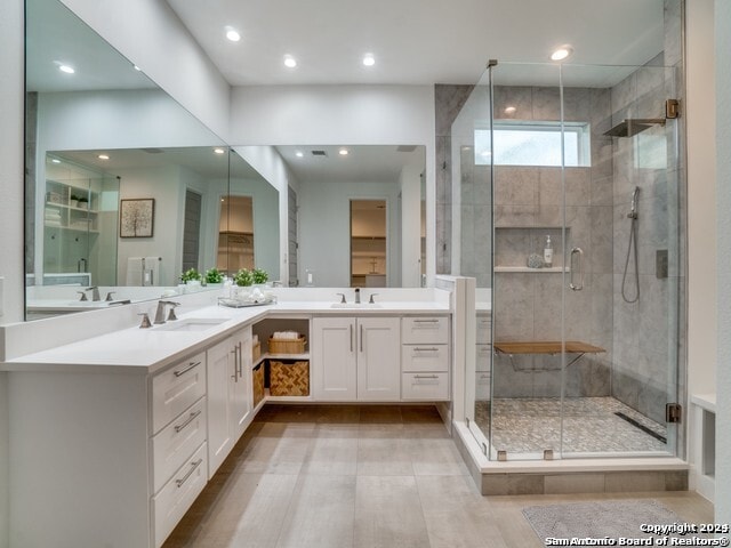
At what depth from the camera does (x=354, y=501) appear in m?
1.78

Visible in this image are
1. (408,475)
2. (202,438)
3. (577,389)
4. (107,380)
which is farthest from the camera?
(577,389)

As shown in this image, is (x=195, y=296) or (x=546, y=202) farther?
(x=546, y=202)

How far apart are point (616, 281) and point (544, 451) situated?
161cm

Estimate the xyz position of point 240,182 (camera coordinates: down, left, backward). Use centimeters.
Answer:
(-82, 111, -304)

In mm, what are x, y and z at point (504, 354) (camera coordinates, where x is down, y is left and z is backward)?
(678, -1169, -2875)

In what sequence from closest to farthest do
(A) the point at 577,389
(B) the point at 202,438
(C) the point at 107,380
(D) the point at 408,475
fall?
(C) the point at 107,380
(B) the point at 202,438
(D) the point at 408,475
(A) the point at 577,389

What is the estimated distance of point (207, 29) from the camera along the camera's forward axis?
2.38 metres

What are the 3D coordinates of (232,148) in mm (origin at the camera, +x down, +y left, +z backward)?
(-1128, 1200, -3080)

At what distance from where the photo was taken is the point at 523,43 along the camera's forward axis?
8.43ft

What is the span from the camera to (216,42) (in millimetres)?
2521

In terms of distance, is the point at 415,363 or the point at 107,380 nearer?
the point at 107,380

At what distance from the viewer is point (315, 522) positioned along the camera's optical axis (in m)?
1.64

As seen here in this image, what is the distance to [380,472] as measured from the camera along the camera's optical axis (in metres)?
2.04

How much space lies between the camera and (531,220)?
2990 mm

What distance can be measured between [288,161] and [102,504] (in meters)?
2.68

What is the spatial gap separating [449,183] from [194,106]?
2112 millimetres

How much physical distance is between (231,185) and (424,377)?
2276 millimetres

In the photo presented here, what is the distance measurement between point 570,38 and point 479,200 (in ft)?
4.59

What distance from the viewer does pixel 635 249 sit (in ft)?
8.44

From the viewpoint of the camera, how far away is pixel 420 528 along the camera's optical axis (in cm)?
160

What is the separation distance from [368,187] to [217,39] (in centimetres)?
158

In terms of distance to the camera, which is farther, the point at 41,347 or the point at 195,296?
the point at 195,296
